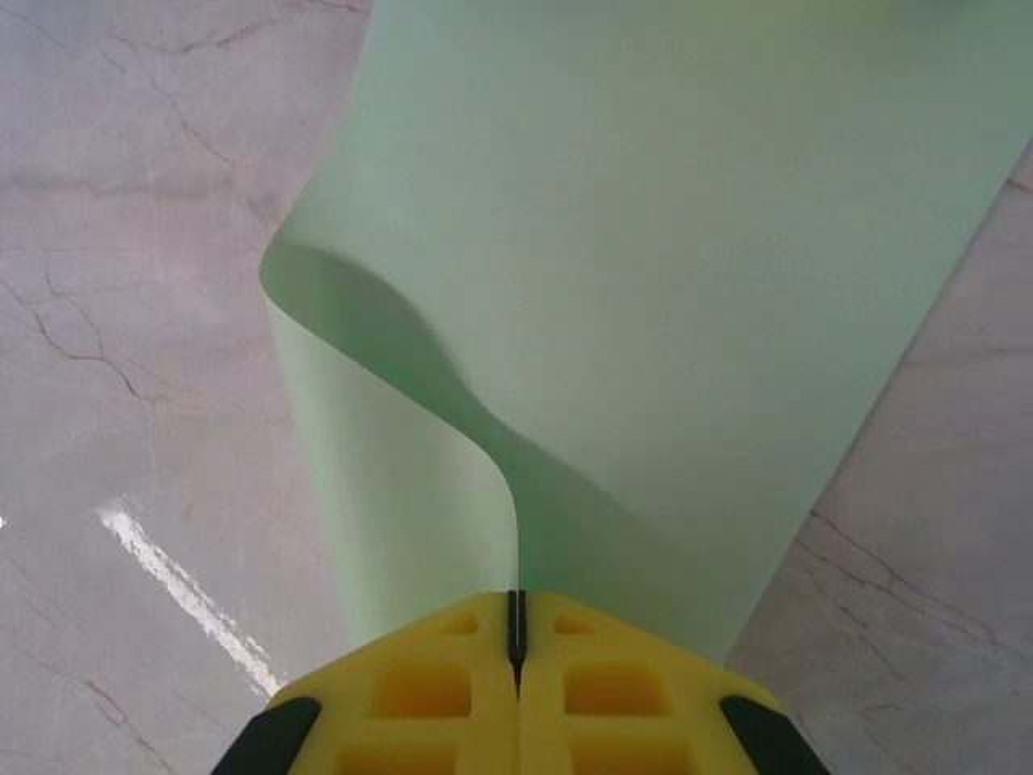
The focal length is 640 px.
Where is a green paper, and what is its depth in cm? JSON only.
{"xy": [610, 254], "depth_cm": 9.4}
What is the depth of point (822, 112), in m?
0.09
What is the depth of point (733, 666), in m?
0.09
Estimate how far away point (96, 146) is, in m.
0.13
